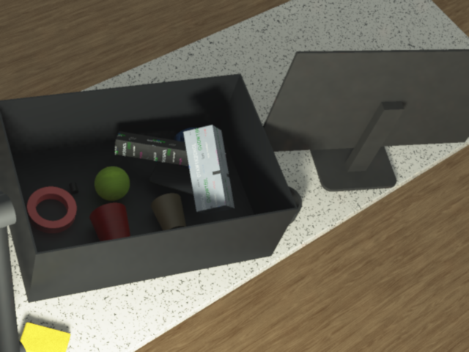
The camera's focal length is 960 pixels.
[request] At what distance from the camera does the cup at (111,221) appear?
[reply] 2.20 meters
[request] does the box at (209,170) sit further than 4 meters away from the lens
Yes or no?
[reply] No
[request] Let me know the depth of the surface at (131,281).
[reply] 2.22 meters
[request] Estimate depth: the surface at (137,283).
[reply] 2.23 meters
